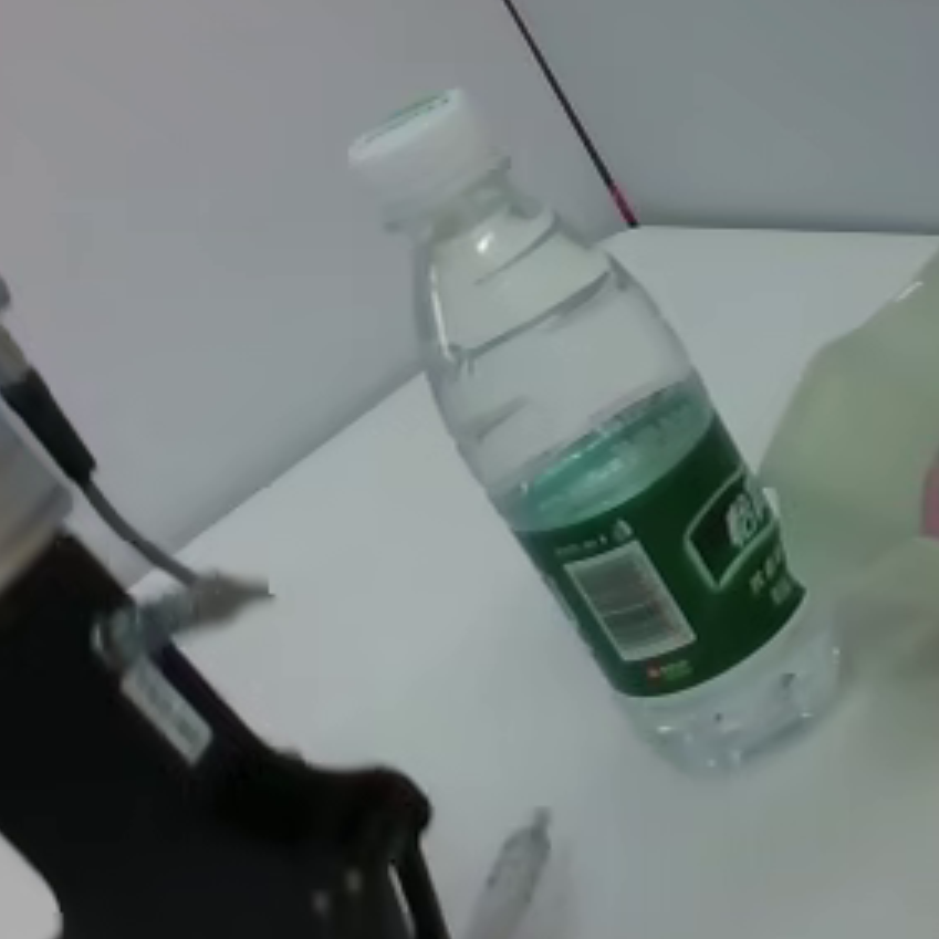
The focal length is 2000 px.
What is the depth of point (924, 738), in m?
0.484
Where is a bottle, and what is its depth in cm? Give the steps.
Position in the image: (572, 399)
Opposite edges: (410, 107), (764, 749)
Apparent size = √((764 − 410)² + (749 − 107)²) = 733 px
Actual size ≈ 17.9 cm
Distance from the camera = focal length × actual size / apparent size = 2000 × 17.9 / 733 = 48.8 cm
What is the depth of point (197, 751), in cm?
38.6
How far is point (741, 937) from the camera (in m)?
0.454
